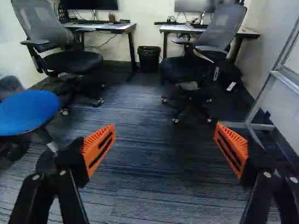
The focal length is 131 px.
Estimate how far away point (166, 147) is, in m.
1.141
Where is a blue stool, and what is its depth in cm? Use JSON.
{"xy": [24, 111], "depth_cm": 66.1}
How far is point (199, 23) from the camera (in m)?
1.960
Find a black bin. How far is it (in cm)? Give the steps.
Location: (148, 59)
Opposite edges: (149, 46), (149, 72)
Apparent size = 72 - 46 = 26 px
Real size ~ 43.4 cm
Distance = focal length * real size / apparent size = 131 * 43.4 / 26 = 218.7 cm
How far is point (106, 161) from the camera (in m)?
1.025
